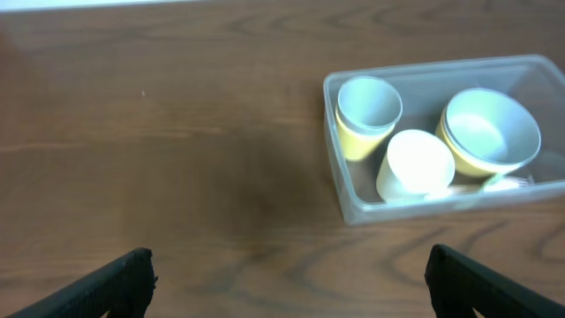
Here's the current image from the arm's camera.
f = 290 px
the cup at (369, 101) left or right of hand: Right
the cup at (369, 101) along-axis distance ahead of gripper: 0.289 m
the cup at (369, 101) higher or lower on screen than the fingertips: Higher
